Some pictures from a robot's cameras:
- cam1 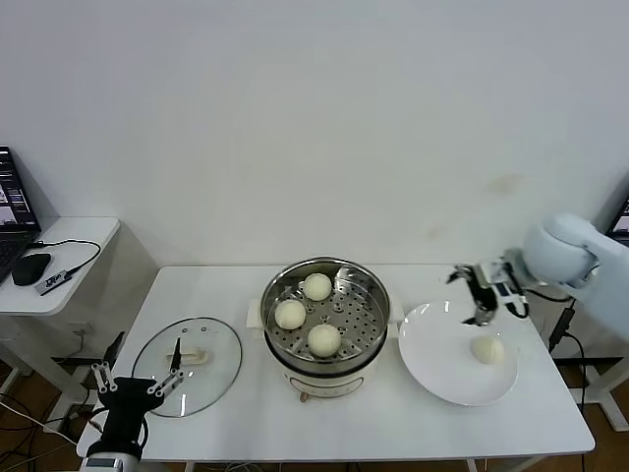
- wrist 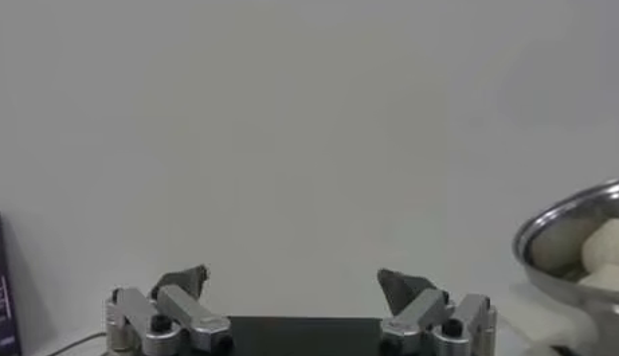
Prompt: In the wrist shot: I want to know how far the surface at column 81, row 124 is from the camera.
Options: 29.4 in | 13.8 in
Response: 29.4 in

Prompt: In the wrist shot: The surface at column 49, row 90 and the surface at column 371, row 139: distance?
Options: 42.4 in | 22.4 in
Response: 22.4 in

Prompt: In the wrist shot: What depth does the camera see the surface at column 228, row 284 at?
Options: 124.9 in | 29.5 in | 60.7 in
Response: 29.5 in

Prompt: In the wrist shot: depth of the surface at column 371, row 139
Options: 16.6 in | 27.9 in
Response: 27.9 in

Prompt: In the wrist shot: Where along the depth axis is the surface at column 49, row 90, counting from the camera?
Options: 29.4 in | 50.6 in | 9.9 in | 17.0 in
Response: 29.4 in

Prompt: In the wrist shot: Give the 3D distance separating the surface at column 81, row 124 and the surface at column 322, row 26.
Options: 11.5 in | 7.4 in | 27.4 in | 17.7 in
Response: 17.7 in

